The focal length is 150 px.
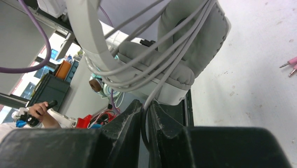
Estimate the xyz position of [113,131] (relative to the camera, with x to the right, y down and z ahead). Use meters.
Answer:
(-0.016, 0.022, 0.071)

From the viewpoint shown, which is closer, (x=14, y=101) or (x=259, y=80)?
(x=259, y=80)

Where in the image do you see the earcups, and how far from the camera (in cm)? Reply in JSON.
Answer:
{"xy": [209, 43], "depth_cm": 18.3}

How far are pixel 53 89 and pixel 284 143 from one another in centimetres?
264.8

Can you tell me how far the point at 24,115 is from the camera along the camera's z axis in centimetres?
70.2

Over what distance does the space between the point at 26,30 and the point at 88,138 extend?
117.32 inches

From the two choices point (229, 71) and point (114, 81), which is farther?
point (229, 71)

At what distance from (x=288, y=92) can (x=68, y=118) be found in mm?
1155

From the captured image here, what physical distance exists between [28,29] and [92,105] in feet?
4.941

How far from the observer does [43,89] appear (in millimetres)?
2239

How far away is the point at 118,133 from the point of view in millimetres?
68

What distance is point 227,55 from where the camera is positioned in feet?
1.290

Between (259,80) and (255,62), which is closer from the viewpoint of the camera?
(259,80)

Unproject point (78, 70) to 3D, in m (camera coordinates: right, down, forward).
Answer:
(-1.155, -0.223, 2.544)

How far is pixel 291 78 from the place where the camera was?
26.2 centimetres

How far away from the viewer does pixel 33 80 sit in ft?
8.211

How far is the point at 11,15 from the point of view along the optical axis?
7.175 feet

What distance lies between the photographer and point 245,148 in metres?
0.031
